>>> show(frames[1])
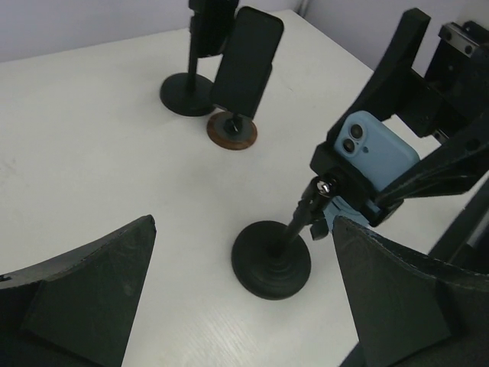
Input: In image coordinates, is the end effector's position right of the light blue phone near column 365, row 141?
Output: no
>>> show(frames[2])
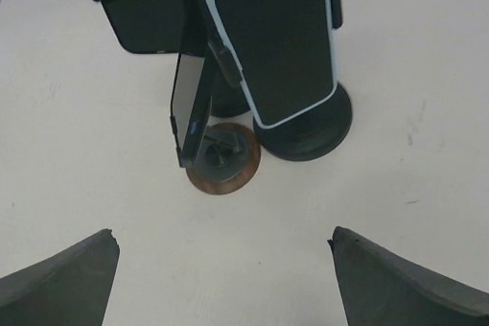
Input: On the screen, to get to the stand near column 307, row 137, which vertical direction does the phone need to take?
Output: down
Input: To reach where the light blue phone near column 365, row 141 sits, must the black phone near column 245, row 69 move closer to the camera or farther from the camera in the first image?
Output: closer
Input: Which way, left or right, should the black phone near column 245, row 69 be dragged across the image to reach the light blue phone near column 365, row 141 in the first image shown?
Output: right
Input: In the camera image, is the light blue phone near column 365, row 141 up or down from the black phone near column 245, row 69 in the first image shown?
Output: down
